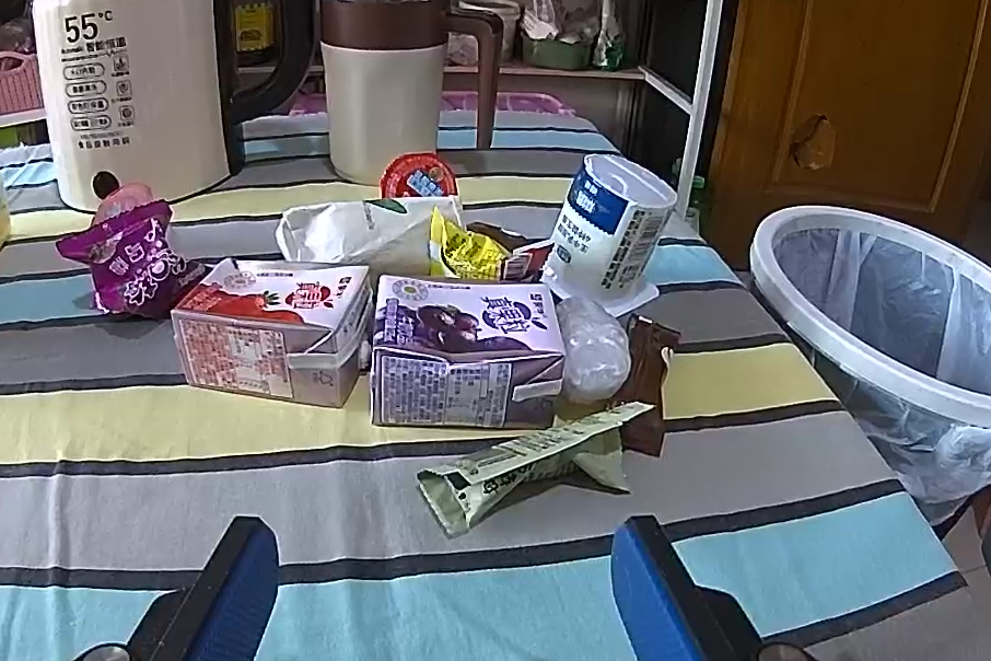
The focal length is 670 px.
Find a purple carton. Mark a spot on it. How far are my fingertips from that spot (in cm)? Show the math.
Where the fingertips would meet: at (448, 527), depth ≈ 13.1 cm
Purple carton: at (459, 354), depth ≈ 24.3 cm
Forward = object depth - fingertip depth = 24.3 - 13.1 = 11.2 cm
Right of the fingertips ≈ 0.4 cm
Down from the fingertips ≈ -3.4 cm
Straight-line distance = sqrt(forward^2 + right^2 + down^2) = sqrt(11.2^2 + 0.4^2 + (-3.4)^2) = 11.7 cm
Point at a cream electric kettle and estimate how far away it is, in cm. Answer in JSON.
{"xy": [131, 8], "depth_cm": 33.9}
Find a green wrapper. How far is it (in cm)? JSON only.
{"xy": [466, 487], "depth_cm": 22.2}
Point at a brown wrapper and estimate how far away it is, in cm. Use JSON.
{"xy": [649, 339], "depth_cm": 29.4}
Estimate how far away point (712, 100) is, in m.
1.238
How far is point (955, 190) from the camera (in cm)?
129.8
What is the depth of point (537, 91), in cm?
135.3
